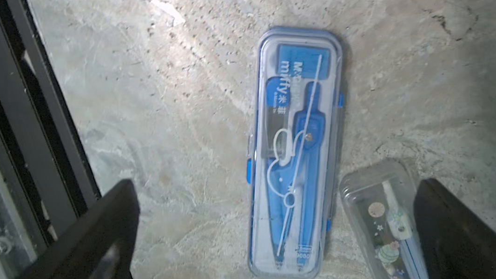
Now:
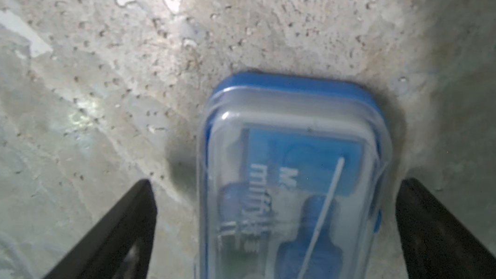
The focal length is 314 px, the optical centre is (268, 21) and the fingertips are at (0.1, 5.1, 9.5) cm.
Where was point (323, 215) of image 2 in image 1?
[313, 92]
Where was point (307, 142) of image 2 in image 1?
[305, 50]
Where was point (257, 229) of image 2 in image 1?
[283, 102]
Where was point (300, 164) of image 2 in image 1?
[303, 61]
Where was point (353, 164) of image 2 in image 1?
[325, 60]
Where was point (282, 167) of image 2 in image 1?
[294, 66]
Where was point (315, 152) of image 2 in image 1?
[309, 55]
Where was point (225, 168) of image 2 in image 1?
[269, 68]
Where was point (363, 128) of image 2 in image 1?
[330, 44]
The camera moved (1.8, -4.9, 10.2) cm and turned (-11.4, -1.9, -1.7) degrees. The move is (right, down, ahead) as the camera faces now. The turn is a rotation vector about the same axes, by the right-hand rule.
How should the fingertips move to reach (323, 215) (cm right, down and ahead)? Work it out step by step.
Match in image 1: (313, 92)
Lens distortion: small
Corrected for the turn = (313, 92) rotated by (11.4, 1.9, 1.7) degrees = (321, 30)
Disparity in y = 30 - 215 = -185 px
Pixels from centre = 30 - 21 = 9 px
Depth = (focal length * move down - pixels from centre * move ahead) / disparity = (314 * (-4.9) - 9 * 10.2) / (-185) = (-1538.6 - 91.8) / (-185) = -1630.4 / (-185) = 8.8 cm
Right of the camera ≈ 1.5 cm
Down from the camera ≈ 5.1 cm
From the fingertips = (right, down, depth) - fingertips = (1.5, 5.1, 8.8) - (0.1, 5.1, 9.5) = (1.4, 0.0, -0.7) cm
Between the fingers? yes
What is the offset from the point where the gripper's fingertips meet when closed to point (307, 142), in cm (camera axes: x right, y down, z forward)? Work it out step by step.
Match in image 1: (305, 50)
Lens distortion: small
Corrected for the turn = (305, 50) rotated by (11.4, 1.9, 1.7) degrees = (316, -11)
Disparity in y = -11 - 142 = -153 px
Pixels from centre = -11 - 21 = -32 px
Depth = (focal length * move down - pixels from centre * move ahead) / disparity = (314 * (-4.9) - (-32) * 10.2) / (-153) = (-1538.6 - (-326.4)) / (-153) = -1212.2 / (-153) = 7.9 cm
Right of the camera = (x - centre x) * depth / focal length = (307 - 268) * 7.9 / 314 = 1.0 cm
Down from the camera = (y - centre y) * depth / focal length = (142 - 21) * 7.9 / 314 = 3.0 cm
From the fingertips = (right, down, depth) - fingertips = (1.0, 3.0, 7.9) - (0.1, 5.1, 9.5) = (0.9, -2.1, -1.6) cm
Between the fingers? no
